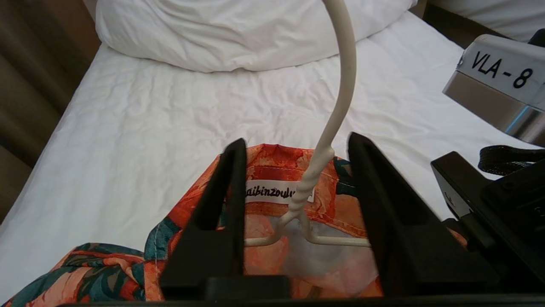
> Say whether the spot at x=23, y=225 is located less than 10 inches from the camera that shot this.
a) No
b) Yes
a
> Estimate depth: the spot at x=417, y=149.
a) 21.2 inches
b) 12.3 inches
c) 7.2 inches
a
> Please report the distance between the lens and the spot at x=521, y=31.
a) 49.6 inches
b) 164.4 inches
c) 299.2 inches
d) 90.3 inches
a
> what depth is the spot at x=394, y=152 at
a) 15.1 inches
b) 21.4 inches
b
